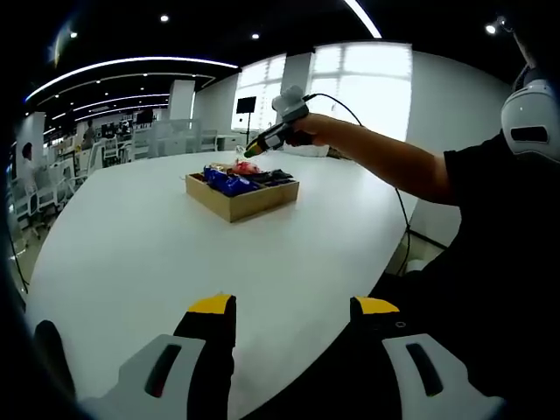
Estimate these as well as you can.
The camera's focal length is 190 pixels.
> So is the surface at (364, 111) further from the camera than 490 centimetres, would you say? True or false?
False
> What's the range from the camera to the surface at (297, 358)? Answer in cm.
11.8 centimetres
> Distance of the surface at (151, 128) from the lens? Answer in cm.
98.8 centimetres
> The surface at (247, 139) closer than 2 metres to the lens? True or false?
False
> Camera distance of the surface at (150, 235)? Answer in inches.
9.0 inches
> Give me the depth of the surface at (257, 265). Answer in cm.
22.2 centimetres
